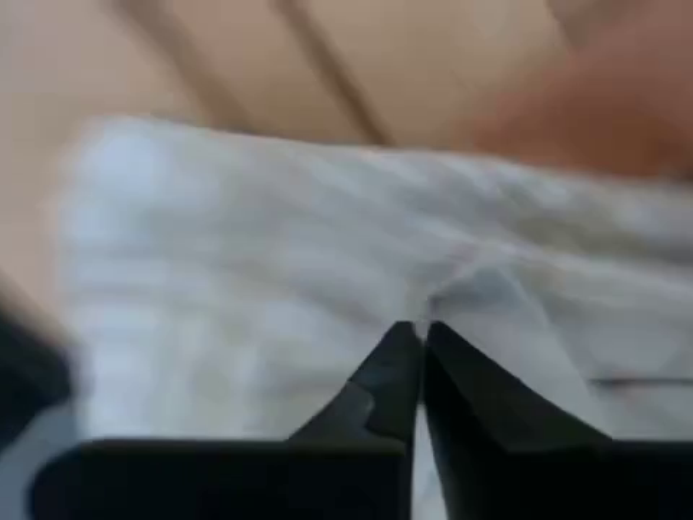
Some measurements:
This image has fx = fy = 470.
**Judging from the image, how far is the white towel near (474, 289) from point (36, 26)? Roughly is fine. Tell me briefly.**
They're about 5in apart.

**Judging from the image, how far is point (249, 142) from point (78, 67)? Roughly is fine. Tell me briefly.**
They're about 2in apart.

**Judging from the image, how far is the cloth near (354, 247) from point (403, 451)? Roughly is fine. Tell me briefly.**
They're about 4in apart.

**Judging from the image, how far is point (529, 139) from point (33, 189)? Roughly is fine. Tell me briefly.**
They're about 6in apart.

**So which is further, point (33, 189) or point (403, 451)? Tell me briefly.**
Point (33, 189) is further.

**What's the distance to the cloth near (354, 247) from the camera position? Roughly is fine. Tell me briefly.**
Depth: 5in.

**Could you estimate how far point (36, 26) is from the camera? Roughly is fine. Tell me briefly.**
Close to 5in.

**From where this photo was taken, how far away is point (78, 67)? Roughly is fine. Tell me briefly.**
5in from the camera.

